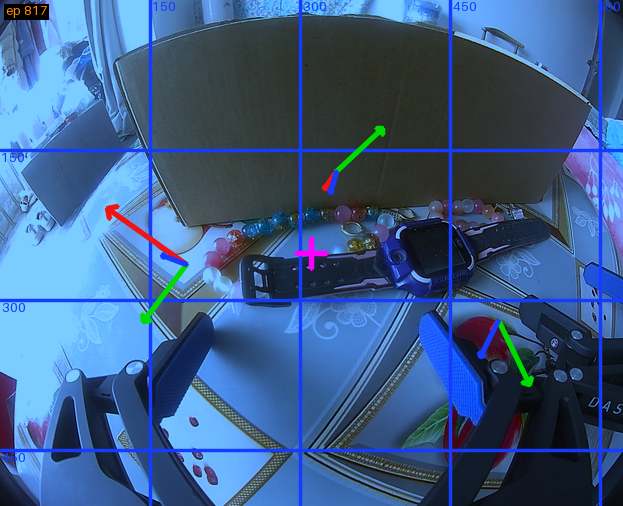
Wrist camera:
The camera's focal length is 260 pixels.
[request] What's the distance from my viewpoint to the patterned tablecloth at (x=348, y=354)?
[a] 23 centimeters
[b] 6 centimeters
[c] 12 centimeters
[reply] [c]
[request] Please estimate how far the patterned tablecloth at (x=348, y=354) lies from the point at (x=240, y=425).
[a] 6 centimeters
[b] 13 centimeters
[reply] [a]
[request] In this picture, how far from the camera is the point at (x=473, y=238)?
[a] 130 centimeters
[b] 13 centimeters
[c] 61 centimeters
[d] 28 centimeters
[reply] [b]
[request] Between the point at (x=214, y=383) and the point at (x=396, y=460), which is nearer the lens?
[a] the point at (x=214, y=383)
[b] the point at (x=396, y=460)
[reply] [b]
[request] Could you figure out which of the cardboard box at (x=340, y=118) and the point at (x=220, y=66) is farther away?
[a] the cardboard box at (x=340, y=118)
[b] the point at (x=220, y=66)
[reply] [a]
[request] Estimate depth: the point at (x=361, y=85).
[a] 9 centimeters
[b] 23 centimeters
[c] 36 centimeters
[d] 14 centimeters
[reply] [a]
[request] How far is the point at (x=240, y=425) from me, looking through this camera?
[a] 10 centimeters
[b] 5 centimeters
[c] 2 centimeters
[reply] [a]
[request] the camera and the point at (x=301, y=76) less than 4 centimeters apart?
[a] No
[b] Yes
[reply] [a]
